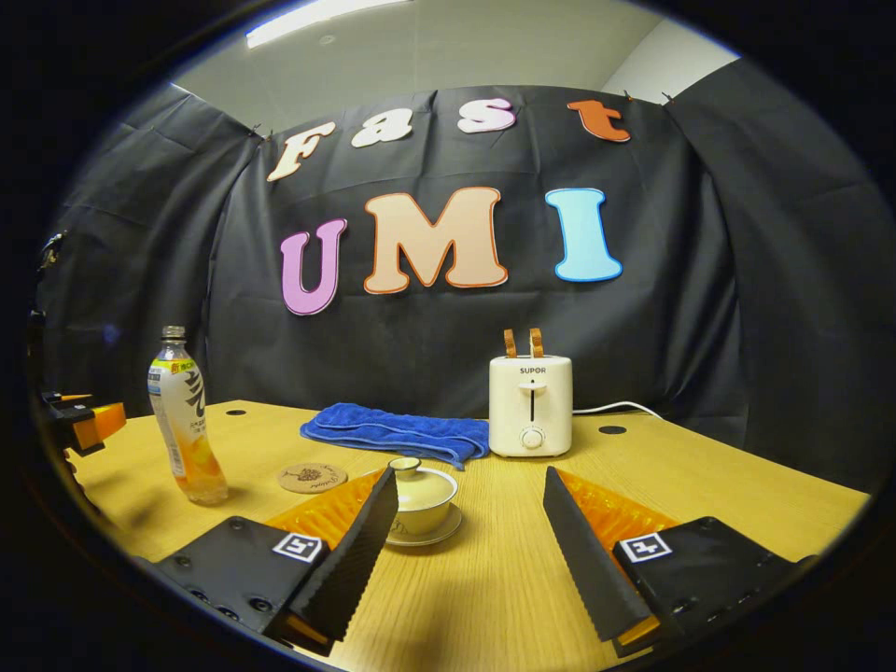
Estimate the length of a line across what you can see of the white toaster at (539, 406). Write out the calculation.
True size ≈ 12.6 cm
Opposite edges: (489, 406), (571, 406)
Apparent size = 571 − 489 = 82 px
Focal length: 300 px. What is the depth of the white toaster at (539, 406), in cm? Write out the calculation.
Distance from the camera = focal length × true size ÷ apparent size = 300 × 12.6 ÷ 82 = 46.1 cm
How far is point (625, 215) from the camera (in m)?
0.680
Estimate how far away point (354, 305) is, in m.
0.802
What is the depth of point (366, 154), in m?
0.802
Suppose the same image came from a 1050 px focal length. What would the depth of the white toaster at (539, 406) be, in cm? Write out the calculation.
Distance from the camera = focal length × true size ÷ apparent size = 1050 × 12.6 ÷ 82 = 161.3 cm
